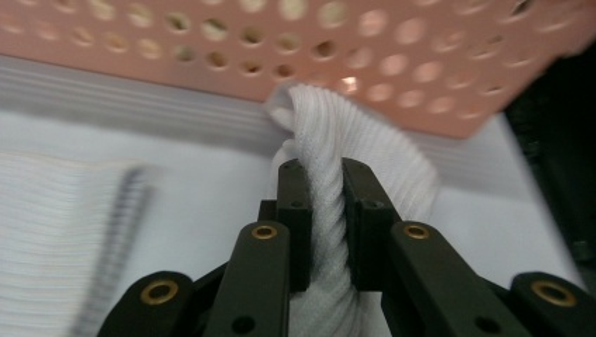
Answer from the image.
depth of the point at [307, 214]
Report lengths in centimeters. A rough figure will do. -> 7 centimeters
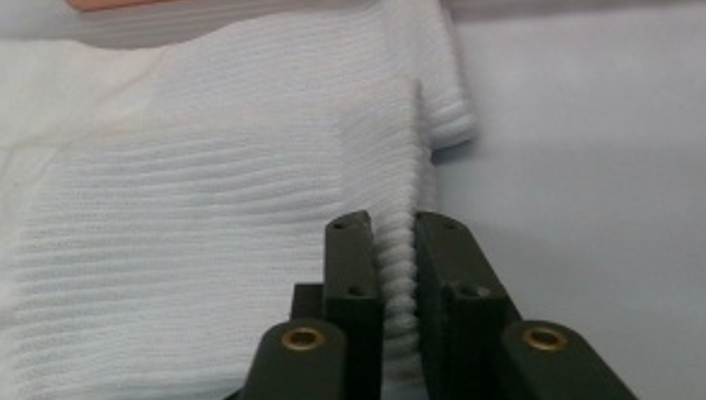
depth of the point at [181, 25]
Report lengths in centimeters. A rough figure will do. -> 21 centimeters
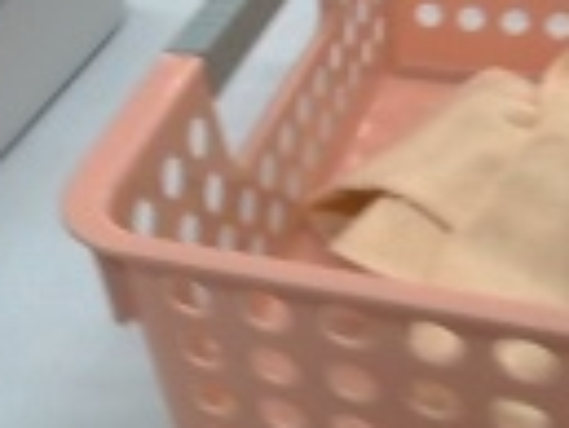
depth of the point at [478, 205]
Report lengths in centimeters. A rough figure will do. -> 25 centimeters
